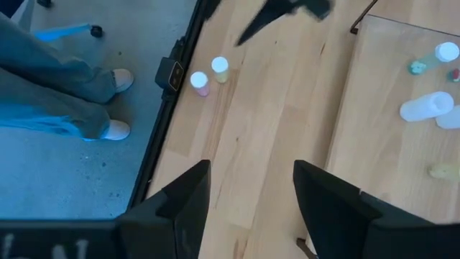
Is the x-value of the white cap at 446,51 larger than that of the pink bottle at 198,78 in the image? Yes.
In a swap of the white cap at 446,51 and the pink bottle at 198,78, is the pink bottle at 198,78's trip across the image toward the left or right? Right.
